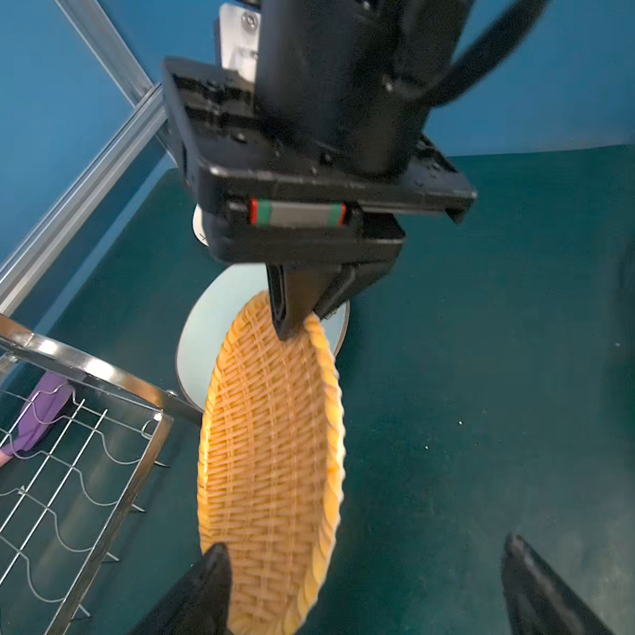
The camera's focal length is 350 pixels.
Is the woven tan plate seen at (272, 451) on the left or right of the gripper as seen in the photo?
left

Along the tool's pointing axis, how far past the tip is the woven tan plate seen at (272, 451) (centimeters)? Leave out the unit.
9.8

